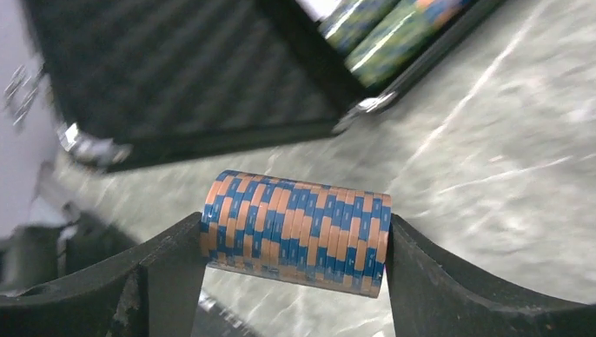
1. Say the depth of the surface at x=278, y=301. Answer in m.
Roughly 0.395 metres.
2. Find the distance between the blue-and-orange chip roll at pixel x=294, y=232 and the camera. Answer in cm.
Roughly 13.0 centimetres from the viewpoint.
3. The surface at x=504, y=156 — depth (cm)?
27.9 centimetres, roughly.
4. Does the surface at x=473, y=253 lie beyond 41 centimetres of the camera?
no
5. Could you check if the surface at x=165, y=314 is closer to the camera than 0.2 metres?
yes
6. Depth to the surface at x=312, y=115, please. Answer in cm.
About 29.4 centimetres from the camera.
